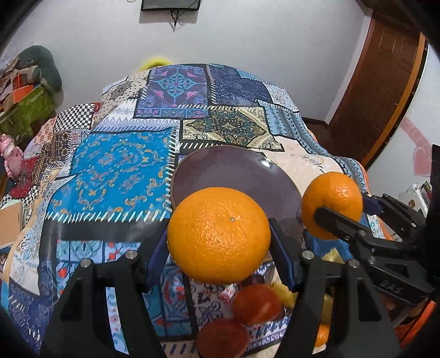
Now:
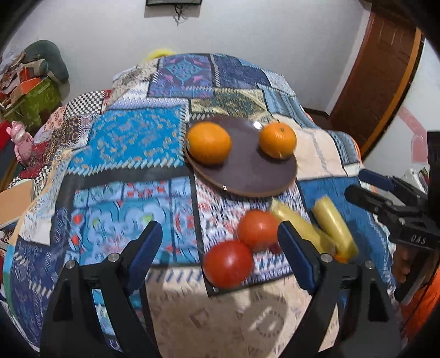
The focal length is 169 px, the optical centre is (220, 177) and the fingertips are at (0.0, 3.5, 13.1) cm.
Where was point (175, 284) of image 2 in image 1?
[169, 355]
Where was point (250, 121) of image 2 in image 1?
[251, 151]
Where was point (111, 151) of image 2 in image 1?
[90, 195]
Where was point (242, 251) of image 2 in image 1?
[237, 334]
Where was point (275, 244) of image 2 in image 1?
[274, 313]
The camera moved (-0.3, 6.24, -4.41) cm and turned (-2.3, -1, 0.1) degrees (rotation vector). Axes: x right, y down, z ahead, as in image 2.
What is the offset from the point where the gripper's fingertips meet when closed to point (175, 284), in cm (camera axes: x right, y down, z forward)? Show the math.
In image 1: (169, 355)
Lens distortion: too large to triangulate
Estimated depth ≈ 13.6 cm
Right of the camera ≈ -4.4 cm
Down from the camera ≈ 10.4 cm
Offset = (right, down, depth) - fingertips = (-4.4, 10.4, 13.6) - (0.0, 3.5, 13.1) = (-4.4, 6.9, 0.5) cm
Would the fingertips close on that exact spot? no
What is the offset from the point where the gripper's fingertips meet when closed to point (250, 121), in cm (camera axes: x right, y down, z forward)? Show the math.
In image 1: (251, 151)
Lens distortion: too large to triangulate
Estimated depth ≈ 33.8 cm
Right of the camera ≈ 6.3 cm
Down from the camera ≈ -11.8 cm
Offset = (right, down, depth) - fingertips = (6.3, -11.8, 33.8) - (0.0, 3.5, 13.1) = (6.3, -15.3, 20.7) cm
Would the fingertips close on that exact spot? no
